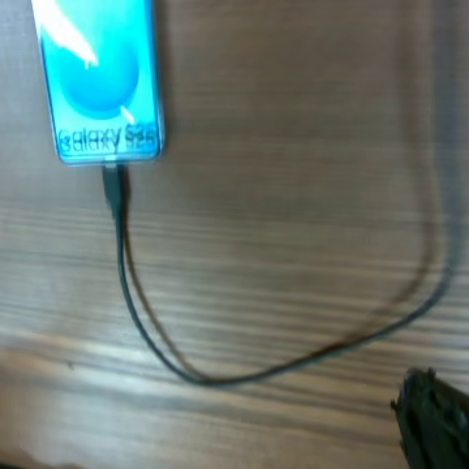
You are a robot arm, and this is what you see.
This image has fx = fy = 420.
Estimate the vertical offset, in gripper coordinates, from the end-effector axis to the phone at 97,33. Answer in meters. up by 0.075 meters
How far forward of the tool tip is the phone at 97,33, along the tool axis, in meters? 0.187 meters
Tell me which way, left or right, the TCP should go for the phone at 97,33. left
